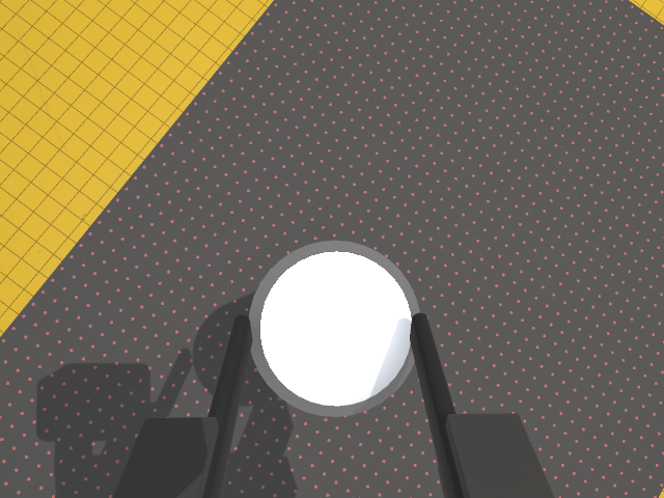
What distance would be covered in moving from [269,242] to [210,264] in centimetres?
3.6

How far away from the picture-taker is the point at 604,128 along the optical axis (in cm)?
29.7

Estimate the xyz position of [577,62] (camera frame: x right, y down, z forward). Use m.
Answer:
(0.161, -0.122, 0.301)

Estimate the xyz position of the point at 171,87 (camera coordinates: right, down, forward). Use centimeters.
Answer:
(-9.7, -9.8, 27.8)

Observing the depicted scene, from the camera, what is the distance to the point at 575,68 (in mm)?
300

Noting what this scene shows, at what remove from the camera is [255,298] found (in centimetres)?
13.7

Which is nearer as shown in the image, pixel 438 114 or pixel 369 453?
pixel 369 453

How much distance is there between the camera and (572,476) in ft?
0.883

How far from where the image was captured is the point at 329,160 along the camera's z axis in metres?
0.279

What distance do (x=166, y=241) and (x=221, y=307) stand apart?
0.050 metres

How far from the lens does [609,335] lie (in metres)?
0.281

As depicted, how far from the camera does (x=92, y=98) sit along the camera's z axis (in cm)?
27.3

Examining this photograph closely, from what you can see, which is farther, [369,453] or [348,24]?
[348,24]

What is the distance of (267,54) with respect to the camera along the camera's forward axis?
0.284m

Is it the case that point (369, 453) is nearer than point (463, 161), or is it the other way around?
point (369, 453)

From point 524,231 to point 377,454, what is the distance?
0.526 ft

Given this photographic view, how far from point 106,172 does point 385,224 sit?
0.168 meters

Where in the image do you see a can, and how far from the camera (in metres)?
(333, 328), 0.135 metres
